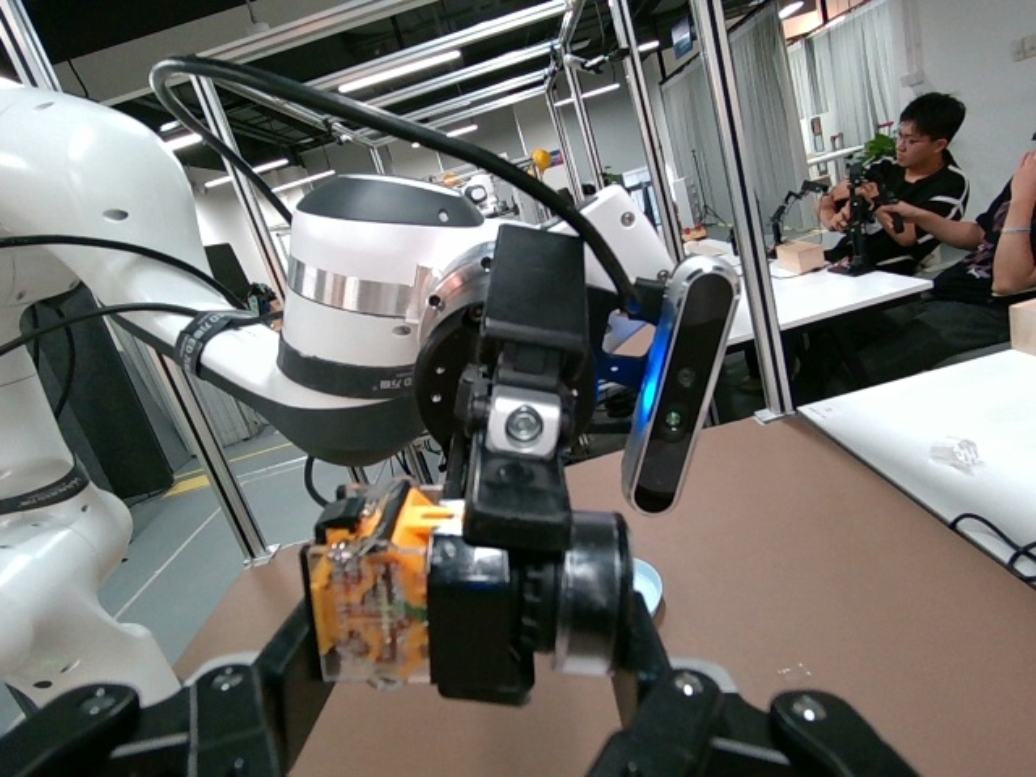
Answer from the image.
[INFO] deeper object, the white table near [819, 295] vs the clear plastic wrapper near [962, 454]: the white table
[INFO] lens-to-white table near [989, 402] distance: 111.5 centimetres
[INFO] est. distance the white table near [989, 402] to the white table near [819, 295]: 118.4 centimetres
